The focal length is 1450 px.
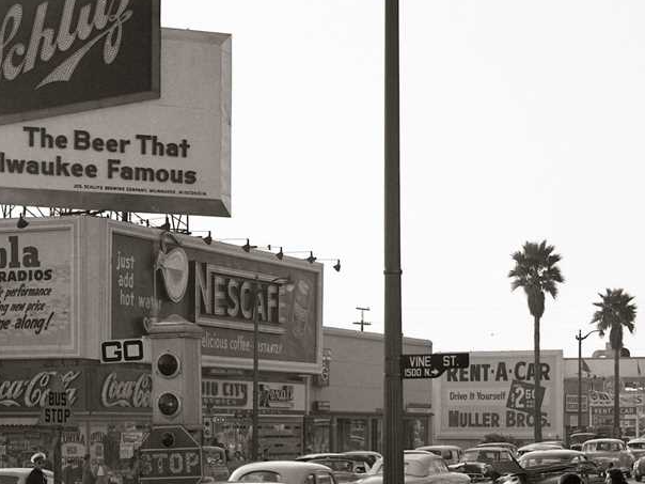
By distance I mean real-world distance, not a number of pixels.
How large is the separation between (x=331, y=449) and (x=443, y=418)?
40.2 ft

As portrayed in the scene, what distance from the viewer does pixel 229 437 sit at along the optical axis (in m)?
52.6

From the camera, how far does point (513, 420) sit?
7284 cm

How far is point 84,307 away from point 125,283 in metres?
1.84

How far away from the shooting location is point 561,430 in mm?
76751

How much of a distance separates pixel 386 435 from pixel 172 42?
38353 mm

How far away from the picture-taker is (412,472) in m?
34.4

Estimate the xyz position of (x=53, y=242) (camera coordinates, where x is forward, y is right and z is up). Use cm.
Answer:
(4626, -835, 0)

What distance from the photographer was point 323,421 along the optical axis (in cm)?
6244

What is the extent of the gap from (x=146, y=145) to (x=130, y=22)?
164 inches

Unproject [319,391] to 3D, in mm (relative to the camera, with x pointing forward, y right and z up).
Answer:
(62019, -100, -6376)

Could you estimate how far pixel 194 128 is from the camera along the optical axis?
50.9 metres

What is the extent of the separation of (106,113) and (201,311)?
741cm

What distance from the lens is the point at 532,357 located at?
7337 cm

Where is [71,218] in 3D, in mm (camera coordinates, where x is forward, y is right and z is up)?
(46120, -7802, 731)

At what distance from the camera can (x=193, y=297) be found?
49966 millimetres

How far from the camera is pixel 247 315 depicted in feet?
175

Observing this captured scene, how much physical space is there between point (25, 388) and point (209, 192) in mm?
9470
